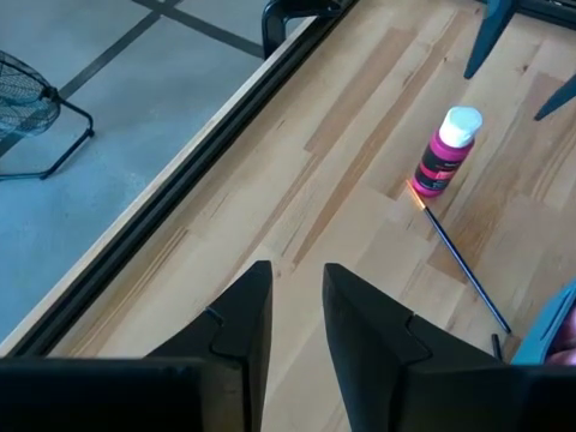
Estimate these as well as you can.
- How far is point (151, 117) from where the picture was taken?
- 1.59 metres.
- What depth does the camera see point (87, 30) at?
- 1.87 metres.
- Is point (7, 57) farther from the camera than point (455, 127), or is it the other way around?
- Point (7, 57).
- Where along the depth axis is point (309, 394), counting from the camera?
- 0.31 metres.
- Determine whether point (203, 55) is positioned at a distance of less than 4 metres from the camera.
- Yes.
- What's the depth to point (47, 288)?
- 1.25 metres.
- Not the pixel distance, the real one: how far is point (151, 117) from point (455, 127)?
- 1.49 metres.
